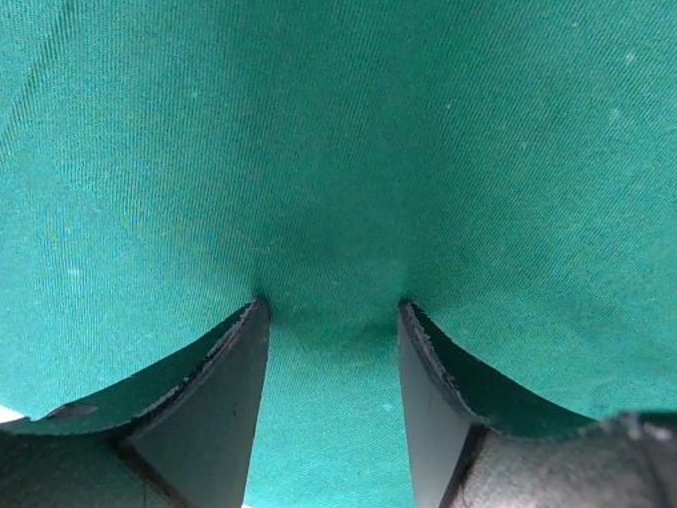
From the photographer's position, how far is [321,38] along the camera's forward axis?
9.6 cm

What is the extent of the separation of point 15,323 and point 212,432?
9.6cm

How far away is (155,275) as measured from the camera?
138 millimetres

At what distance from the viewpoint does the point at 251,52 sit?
0.099m

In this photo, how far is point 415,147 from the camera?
110mm

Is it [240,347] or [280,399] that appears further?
[280,399]

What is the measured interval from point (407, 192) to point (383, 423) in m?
0.091

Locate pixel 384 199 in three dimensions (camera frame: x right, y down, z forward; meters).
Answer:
(0.010, -0.012, 0.119)

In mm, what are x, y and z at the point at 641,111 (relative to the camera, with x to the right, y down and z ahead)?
(60, -28, 101)

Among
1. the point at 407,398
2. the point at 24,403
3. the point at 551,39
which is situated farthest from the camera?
the point at 24,403

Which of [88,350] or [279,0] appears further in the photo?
[88,350]

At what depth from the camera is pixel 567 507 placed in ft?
0.133

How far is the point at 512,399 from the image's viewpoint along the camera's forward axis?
0.078 metres

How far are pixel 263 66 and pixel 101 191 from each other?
5.1 cm

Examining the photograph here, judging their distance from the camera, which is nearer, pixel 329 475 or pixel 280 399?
pixel 280 399

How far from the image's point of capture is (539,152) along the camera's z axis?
0.109 m

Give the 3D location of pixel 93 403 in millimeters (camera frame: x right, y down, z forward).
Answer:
(-37, 22, 78)

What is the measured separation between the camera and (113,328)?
15.3 centimetres

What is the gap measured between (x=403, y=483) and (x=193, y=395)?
0.141 m

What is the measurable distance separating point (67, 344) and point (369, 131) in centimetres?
11.5

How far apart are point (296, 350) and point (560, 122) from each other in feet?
0.307

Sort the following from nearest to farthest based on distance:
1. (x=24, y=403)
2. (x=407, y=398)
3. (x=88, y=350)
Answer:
(x=407, y=398)
(x=88, y=350)
(x=24, y=403)

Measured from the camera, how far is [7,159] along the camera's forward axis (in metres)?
0.118
